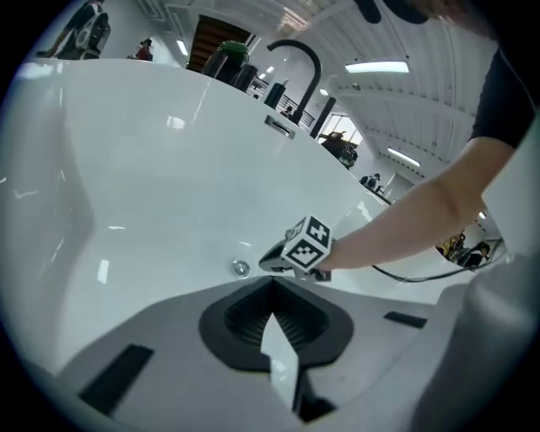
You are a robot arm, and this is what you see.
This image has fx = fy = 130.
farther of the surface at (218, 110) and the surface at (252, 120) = the surface at (252, 120)
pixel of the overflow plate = (279, 126)
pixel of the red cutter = no red cutter in view
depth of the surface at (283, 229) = 539 mm
